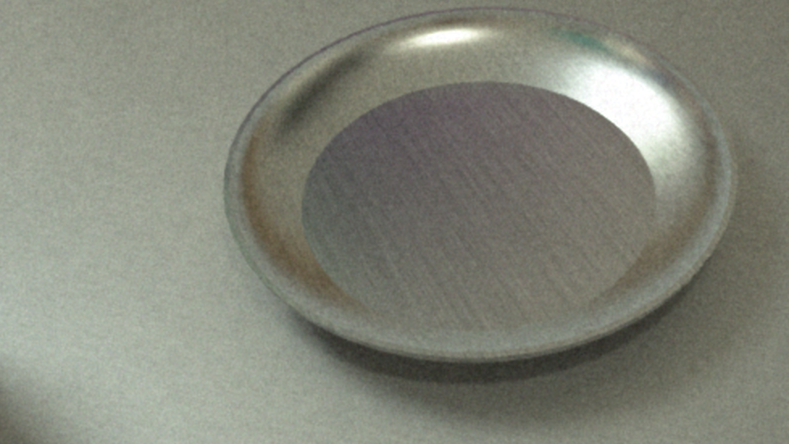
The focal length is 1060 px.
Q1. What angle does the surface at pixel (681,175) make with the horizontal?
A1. Around 30 degrees

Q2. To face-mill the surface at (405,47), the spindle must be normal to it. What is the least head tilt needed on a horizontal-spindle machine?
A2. Around 49 degrees

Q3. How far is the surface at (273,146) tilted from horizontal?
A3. Around 37 degrees

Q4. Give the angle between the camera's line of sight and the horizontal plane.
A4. Around 46 degrees

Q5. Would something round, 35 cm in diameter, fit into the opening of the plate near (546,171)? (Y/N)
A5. N

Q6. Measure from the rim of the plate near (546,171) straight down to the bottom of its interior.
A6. Around 2 cm

